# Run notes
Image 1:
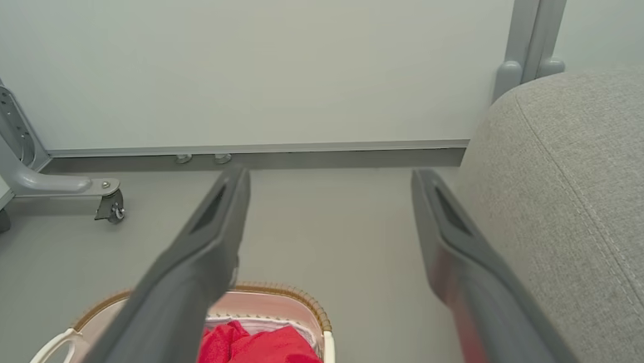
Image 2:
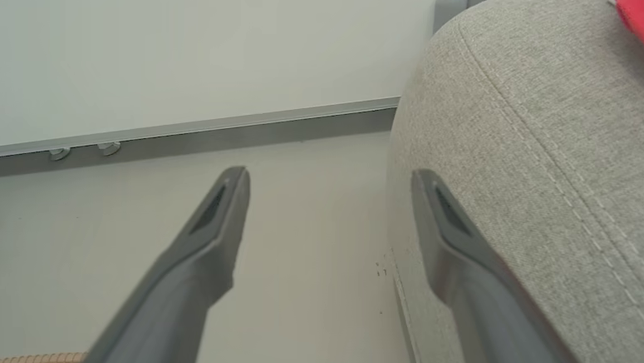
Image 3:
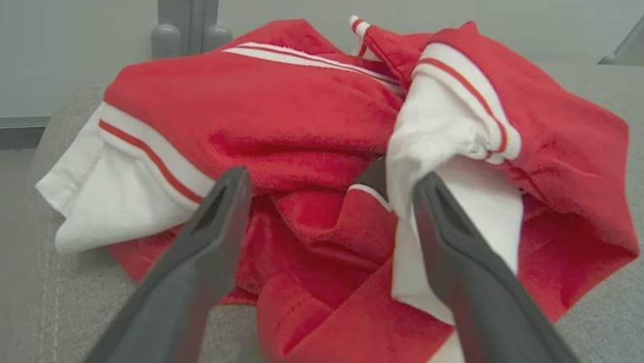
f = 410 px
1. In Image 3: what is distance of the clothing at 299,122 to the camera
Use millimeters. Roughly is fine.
157 mm
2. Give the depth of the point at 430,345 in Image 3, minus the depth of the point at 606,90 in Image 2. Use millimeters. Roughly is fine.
-27 mm
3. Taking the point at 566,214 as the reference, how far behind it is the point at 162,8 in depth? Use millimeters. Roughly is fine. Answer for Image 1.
353 mm
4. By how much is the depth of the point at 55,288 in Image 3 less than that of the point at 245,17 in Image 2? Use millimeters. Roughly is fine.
313 mm
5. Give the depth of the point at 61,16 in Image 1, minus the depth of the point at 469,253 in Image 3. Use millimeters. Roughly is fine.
584 mm
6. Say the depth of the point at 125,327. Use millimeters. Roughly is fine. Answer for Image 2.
68 mm
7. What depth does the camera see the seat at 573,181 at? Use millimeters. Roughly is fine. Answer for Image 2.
156 mm
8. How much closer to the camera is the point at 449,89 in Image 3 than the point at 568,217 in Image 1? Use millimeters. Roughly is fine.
146 mm
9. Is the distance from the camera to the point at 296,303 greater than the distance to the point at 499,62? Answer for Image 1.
Nope
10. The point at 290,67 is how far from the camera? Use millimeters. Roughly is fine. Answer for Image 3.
180 mm
